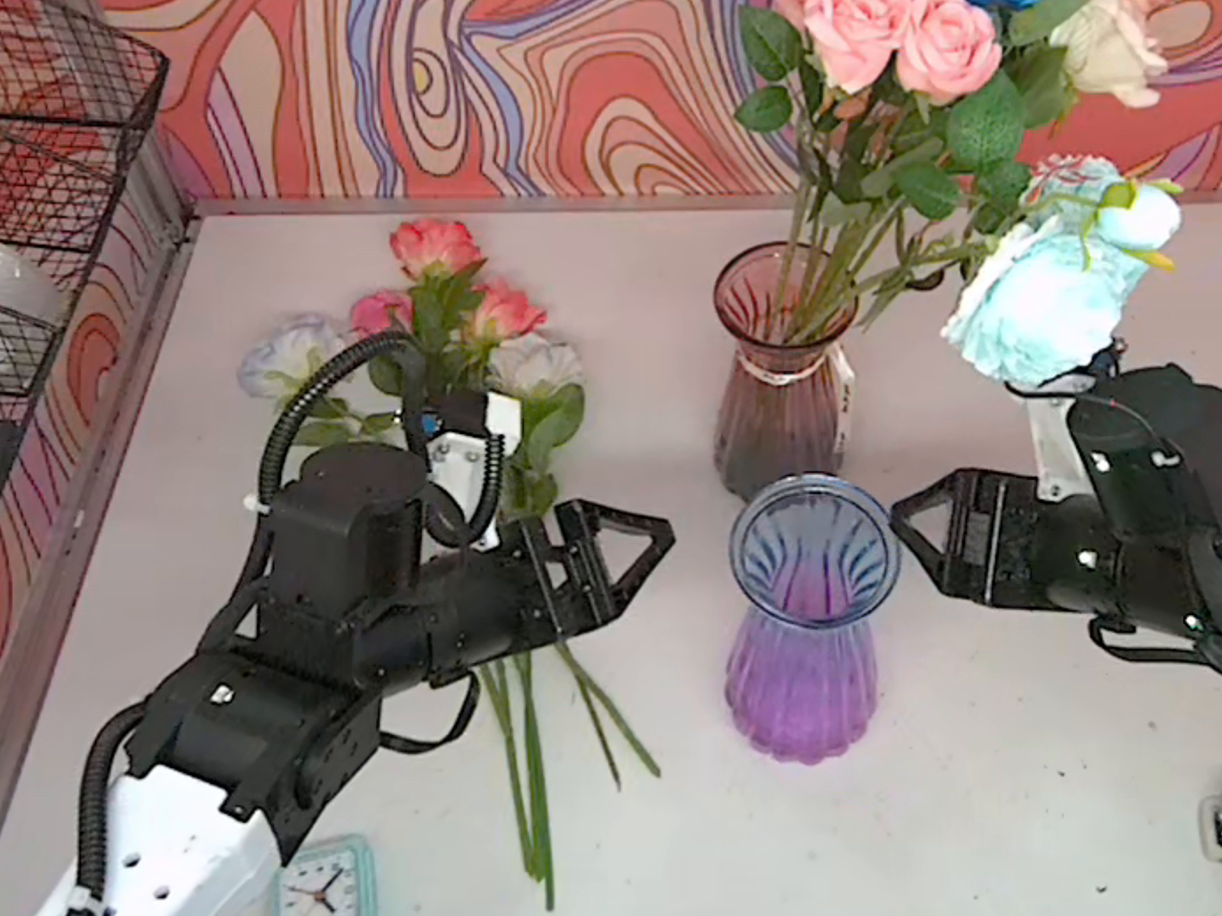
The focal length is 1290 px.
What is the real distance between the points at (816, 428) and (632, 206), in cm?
42.0
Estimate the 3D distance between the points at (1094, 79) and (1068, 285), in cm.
24.9
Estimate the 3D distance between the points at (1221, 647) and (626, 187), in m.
0.84
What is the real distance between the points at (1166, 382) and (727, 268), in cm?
39.5
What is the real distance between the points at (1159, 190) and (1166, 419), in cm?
9.5
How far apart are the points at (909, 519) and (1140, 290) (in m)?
0.19
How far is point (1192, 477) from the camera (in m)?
0.53
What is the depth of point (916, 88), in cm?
69.6
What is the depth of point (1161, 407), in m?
0.54
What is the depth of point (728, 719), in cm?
89.0
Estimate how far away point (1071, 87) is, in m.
0.75
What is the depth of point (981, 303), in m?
0.55
